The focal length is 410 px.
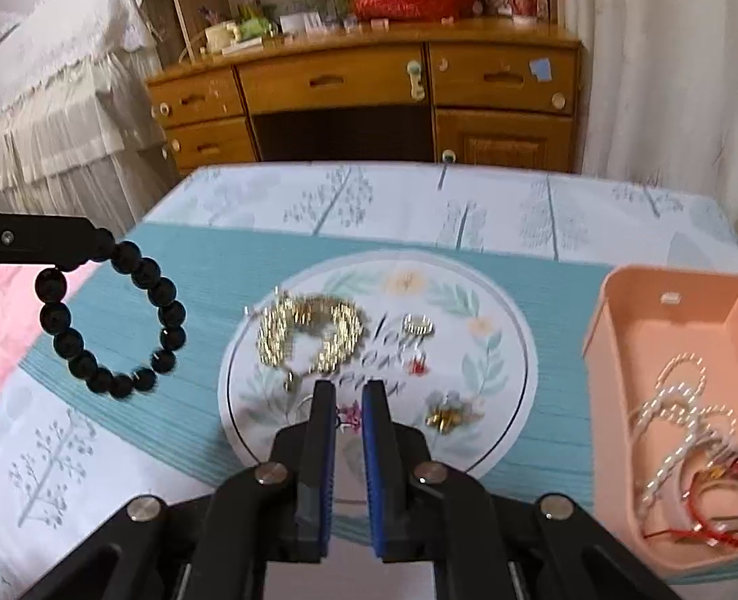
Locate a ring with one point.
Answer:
[417, 324]

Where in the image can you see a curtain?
[682,23]

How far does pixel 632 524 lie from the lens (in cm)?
12.1

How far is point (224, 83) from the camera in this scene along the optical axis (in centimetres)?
94.4

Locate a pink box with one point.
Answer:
(726, 370)

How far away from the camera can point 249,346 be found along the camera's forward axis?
10.95 inches

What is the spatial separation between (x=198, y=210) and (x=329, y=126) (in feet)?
2.694

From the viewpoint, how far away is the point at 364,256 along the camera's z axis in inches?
13.06

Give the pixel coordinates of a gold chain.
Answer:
(312, 336)

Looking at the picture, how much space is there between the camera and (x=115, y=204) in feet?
4.058

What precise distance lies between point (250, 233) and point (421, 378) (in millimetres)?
229

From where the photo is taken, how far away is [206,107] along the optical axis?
1008mm

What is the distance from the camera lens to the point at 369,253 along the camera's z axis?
1.096ft

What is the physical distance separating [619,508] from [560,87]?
0.879 meters

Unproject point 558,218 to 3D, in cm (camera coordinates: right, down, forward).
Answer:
(17.0, -7.1, 33.6)

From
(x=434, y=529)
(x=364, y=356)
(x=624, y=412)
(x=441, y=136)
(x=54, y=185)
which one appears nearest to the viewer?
(x=434, y=529)

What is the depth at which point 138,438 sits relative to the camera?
22.9 centimetres

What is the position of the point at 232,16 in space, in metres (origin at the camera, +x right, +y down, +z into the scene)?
(-0.499, -1.062, 1.212)

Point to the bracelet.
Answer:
(111, 319)

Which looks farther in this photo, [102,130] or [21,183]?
[21,183]

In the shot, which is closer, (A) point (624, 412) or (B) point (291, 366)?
(A) point (624, 412)

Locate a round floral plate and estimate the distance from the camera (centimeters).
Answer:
(507,353), 24.6 centimeters

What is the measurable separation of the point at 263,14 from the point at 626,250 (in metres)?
1.484
